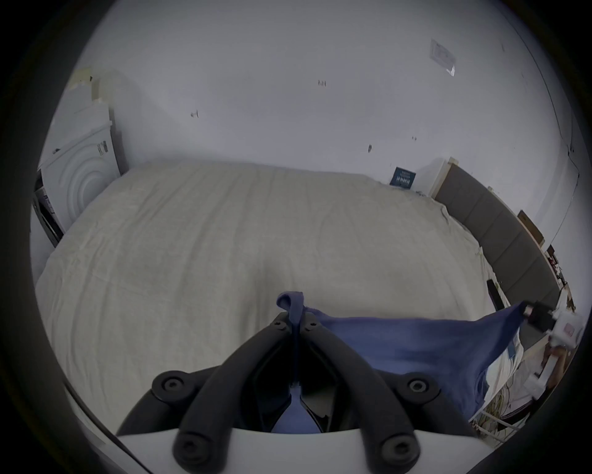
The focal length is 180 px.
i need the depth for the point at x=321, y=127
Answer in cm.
Looks like 78.7 centimetres.
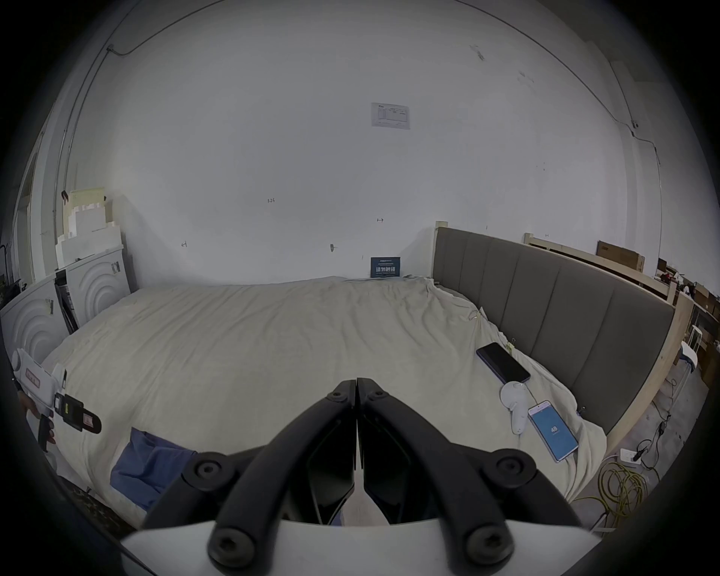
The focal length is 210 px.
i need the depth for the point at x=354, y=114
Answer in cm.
Looks like 93.9 centimetres.
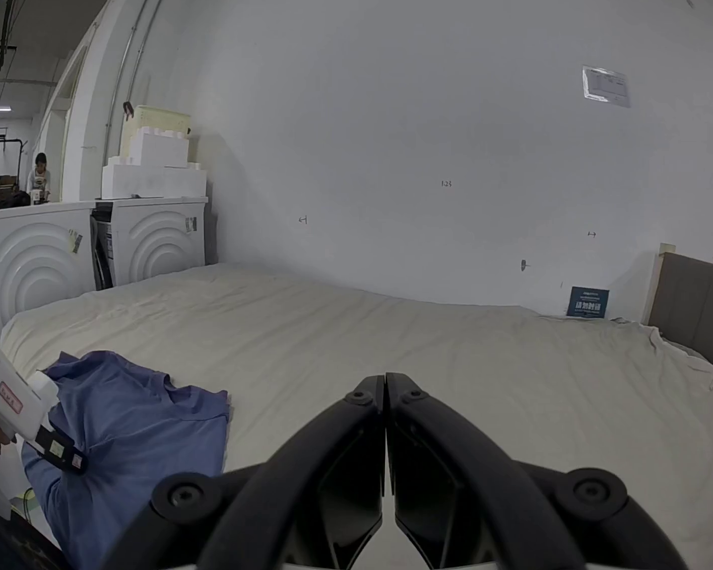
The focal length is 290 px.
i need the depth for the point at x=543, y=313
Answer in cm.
Looks like 98.5 centimetres.
